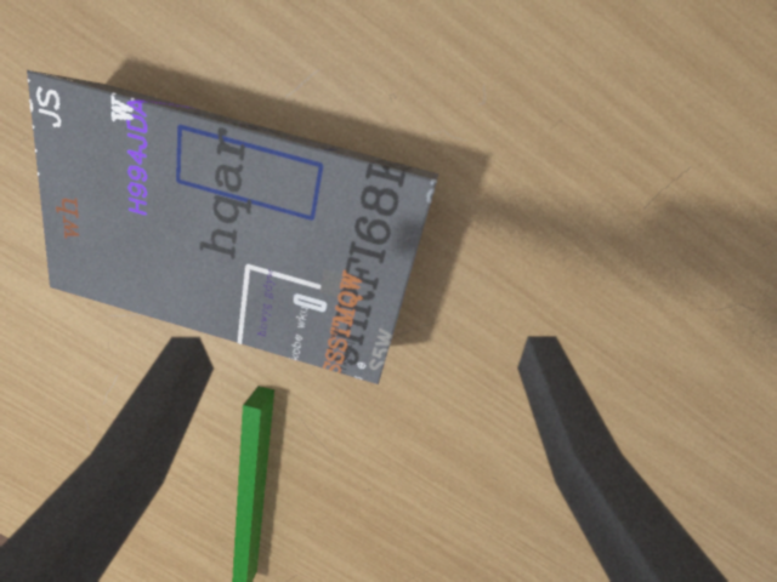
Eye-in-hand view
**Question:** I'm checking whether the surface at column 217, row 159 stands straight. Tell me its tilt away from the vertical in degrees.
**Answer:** 90

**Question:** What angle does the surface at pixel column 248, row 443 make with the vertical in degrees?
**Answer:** 90

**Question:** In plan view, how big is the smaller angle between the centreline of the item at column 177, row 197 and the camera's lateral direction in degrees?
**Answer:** 14

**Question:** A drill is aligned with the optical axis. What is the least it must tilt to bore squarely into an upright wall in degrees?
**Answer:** 68

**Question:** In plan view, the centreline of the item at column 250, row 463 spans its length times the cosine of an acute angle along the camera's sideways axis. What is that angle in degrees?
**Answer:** 79

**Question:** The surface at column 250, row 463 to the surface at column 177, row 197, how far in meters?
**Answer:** 0.159

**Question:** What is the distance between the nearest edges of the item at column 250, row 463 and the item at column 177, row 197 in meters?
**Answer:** 0.051

